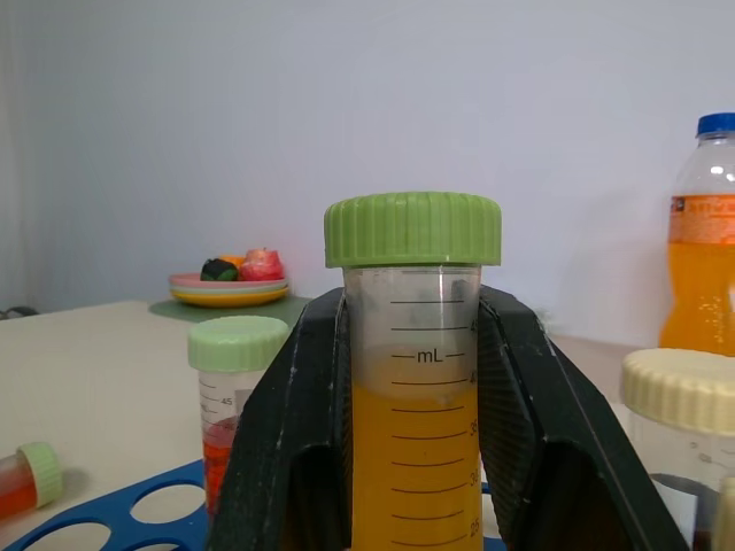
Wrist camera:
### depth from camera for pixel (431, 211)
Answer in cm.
7.9 cm.

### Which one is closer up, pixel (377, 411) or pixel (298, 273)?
Pixel (377, 411).

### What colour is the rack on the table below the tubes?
The rack is blue.

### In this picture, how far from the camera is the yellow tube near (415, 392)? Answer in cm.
8.4 cm.

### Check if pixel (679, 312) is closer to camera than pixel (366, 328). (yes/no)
No.

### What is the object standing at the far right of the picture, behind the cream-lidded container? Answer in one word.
Bottle

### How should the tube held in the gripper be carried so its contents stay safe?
Keep it upright with its lid tightly closed and grip it gently but firmly.

